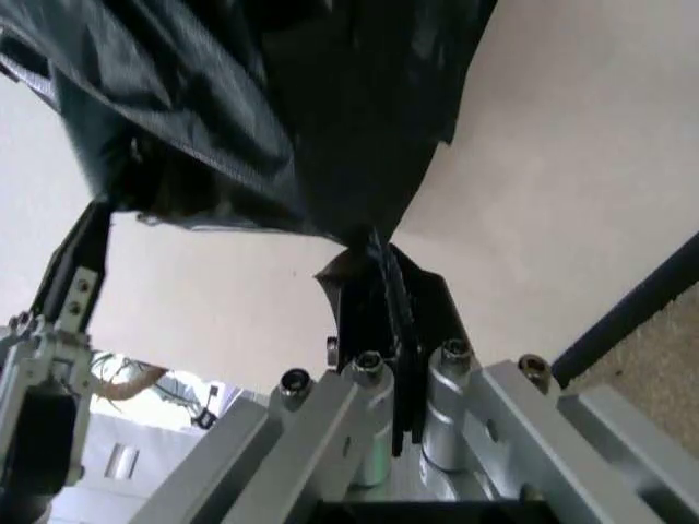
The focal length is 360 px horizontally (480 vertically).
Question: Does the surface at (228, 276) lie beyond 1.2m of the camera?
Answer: no

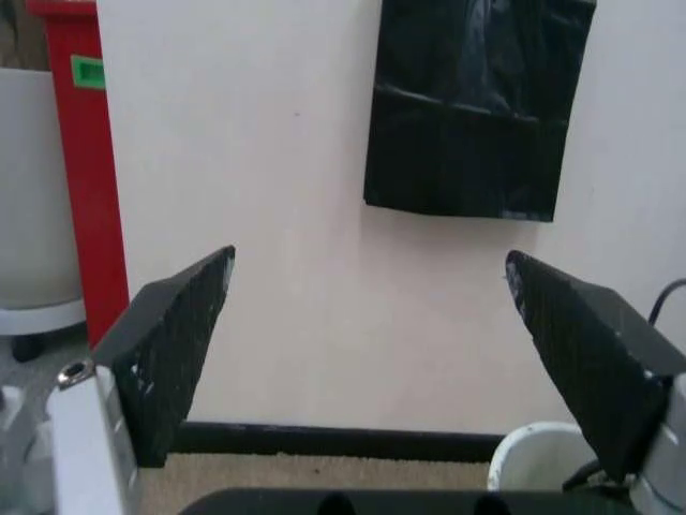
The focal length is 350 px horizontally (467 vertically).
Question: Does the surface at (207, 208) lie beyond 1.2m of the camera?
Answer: no

